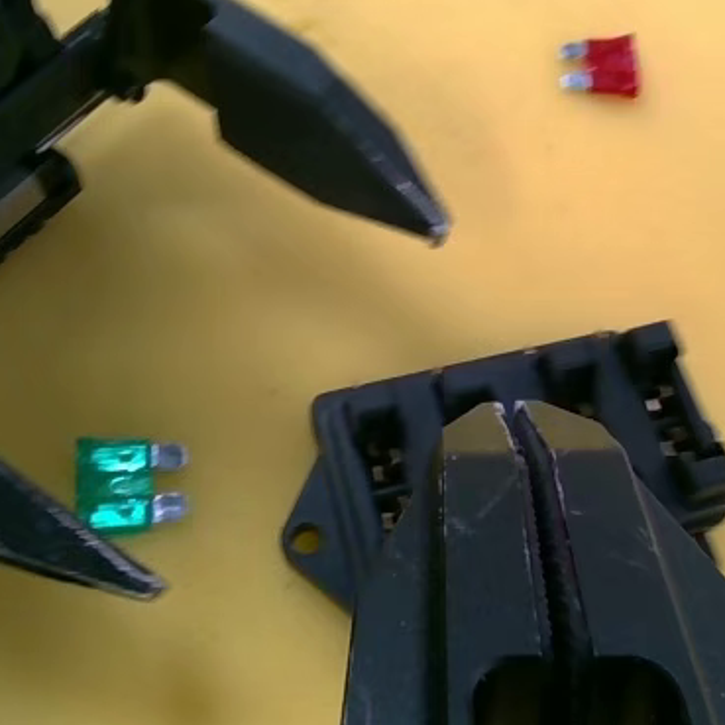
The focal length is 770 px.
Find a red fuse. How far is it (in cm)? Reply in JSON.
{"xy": [612, 69], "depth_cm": 20.3}
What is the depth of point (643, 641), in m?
0.060
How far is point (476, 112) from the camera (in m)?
0.193
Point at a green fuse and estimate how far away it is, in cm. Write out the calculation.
Position in the image: (118, 501)
Edges: (132, 441), (132, 533)
Span in pixels = 533 - 441 = 92 px
Physical span ≈ 1.7 cm
Distance = focal length × physical span / span in pixels = 770 × 1.7 / 92 = 14.2 cm
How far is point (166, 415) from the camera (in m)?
0.150
